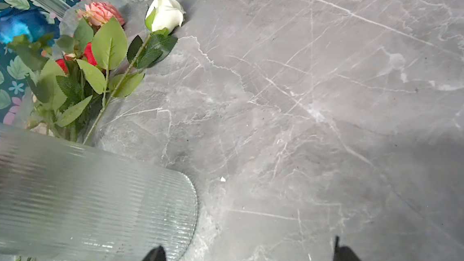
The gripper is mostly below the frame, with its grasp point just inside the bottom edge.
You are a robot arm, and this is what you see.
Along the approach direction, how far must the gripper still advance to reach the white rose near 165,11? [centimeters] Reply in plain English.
Looking down the gripper's axis, the fingertips are behind the white rose near 165,11 by 33.6 cm.
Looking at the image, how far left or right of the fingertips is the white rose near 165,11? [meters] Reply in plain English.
The arm's lateral step to align the jaws with the white rose near 165,11 is 0.110 m left.
